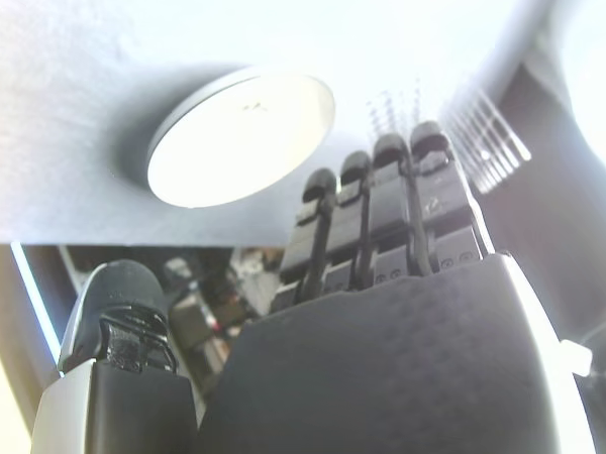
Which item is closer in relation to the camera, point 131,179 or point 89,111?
point 89,111

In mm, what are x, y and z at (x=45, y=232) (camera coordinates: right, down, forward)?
(-247, 6, 333)

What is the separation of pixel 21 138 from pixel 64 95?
0.045 m

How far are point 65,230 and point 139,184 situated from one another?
9.0 centimetres

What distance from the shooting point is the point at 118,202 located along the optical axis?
35.2 cm

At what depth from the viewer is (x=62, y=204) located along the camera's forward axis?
30.9cm

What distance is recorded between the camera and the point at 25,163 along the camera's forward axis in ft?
0.812

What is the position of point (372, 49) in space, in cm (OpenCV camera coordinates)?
(6.9, -17.6, 33.5)

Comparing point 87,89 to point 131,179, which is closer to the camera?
point 87,89

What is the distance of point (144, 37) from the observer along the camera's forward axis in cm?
21.0

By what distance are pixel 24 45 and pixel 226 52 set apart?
11.9 centimetres

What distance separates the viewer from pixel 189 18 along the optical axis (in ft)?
0.701

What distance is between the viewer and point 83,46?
19.6 centimetres

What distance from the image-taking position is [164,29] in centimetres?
21.2

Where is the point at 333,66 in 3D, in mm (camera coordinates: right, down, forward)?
(30, -155, 327)

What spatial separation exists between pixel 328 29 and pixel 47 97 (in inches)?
8.19

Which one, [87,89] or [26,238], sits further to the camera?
[26,238]

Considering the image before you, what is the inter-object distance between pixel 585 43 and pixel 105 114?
1.841 ft

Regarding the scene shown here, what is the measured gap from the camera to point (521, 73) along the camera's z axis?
591 mm

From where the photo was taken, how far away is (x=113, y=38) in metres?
0.201
